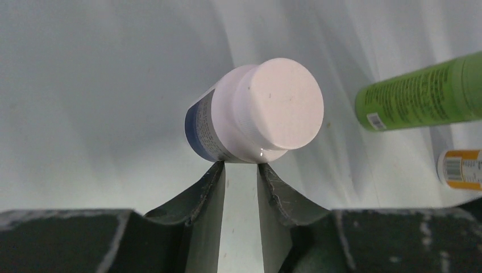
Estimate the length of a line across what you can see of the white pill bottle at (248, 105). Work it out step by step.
Physical span ≈ 4.5 cm
Edges: (232, 70), (275, 159)
Span in the image = √((275 − 232)² + (159 − 70)²) = 99 px
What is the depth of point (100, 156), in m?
0.146
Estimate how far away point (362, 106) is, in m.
0.238
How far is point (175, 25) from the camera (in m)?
0.173
